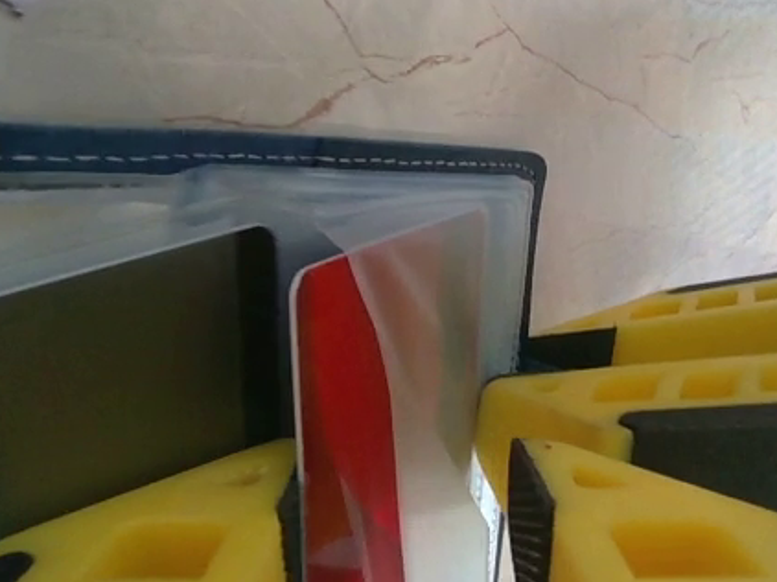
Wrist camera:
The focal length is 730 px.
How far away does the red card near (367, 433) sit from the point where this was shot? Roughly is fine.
~4 in
